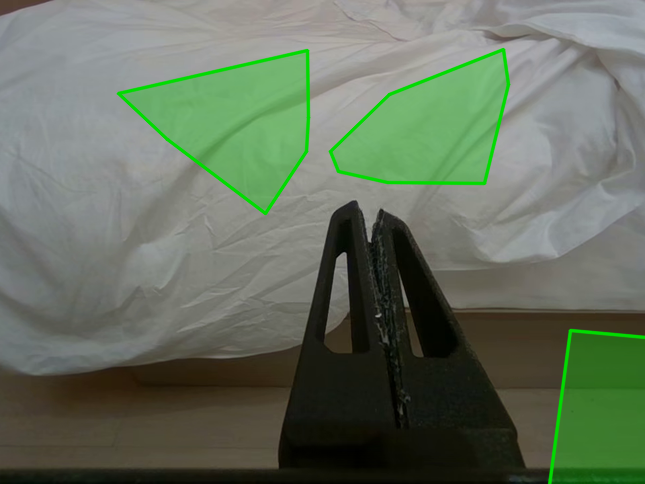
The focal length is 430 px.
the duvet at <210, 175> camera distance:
47.5 cm
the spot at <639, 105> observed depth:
41.5 cm
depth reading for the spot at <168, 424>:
81.3 cm
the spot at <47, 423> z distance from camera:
82.1 cm
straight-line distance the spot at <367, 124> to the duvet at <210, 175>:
17.7 cm
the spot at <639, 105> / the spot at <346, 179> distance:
30.0 cm
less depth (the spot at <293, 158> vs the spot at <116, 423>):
The spot at <293, 158>
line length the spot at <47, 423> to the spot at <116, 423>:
12.9 cm
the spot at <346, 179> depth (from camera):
45.4 cm
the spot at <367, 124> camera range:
45.4 cm
